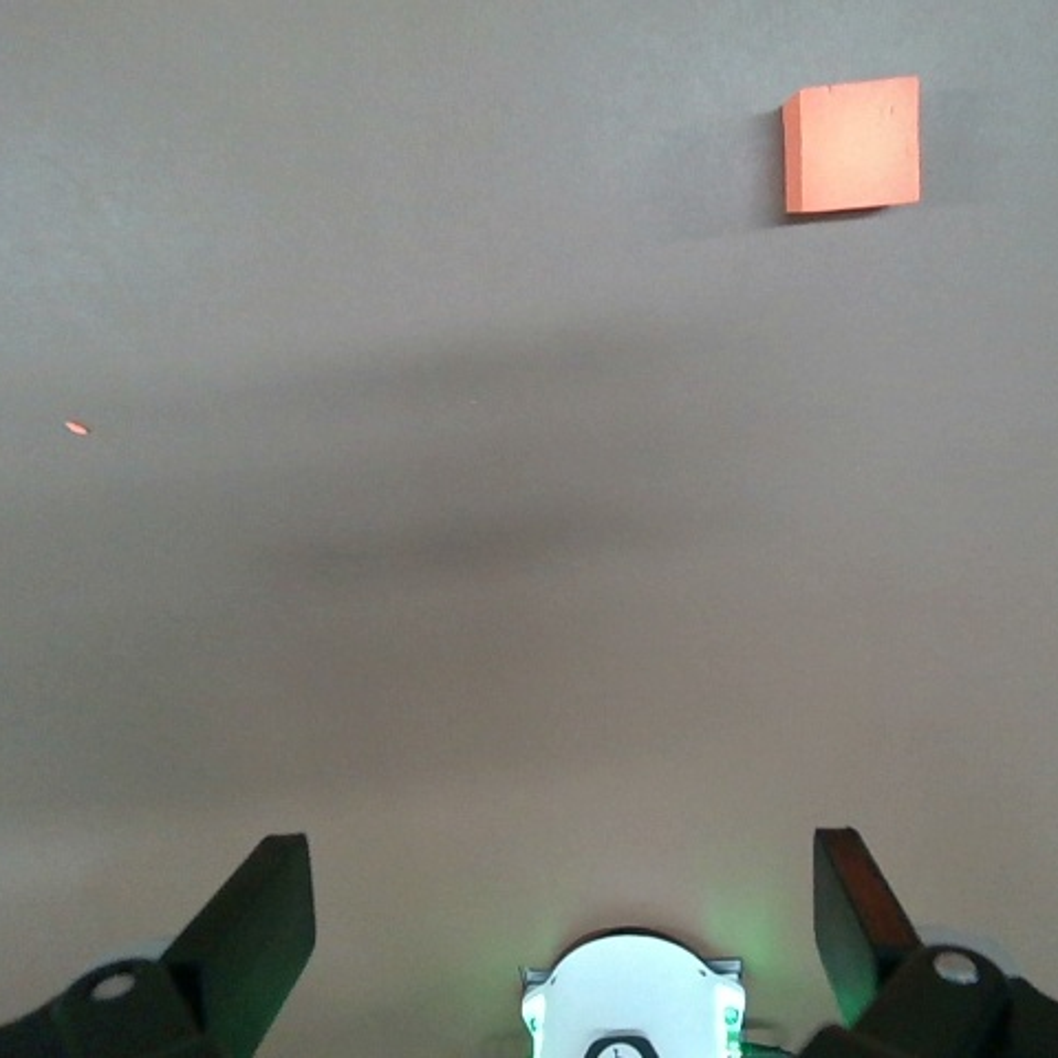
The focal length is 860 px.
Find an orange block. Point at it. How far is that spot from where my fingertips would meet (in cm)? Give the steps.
Where the fingertips would meet: at (564, 843), depth ≈ 16.4 cm
Orange block: at (851, 133), depth ≈ 43.9 cm
Forward = object depth - fingertip depth = 43.9 - 16.4 = 27.5 cm
Right of the fingertips ≈ 13.1 cm
Down from the fingertips ≈ -26.6 cm
Distance = sqrt(forward^2 + right^2 + down^2) = sqrt(27.5^2 + 13.1^2 + (-26.6)^2) = 40.4 cm
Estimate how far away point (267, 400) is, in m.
0.555
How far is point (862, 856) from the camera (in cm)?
13.5
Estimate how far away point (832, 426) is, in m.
0.544
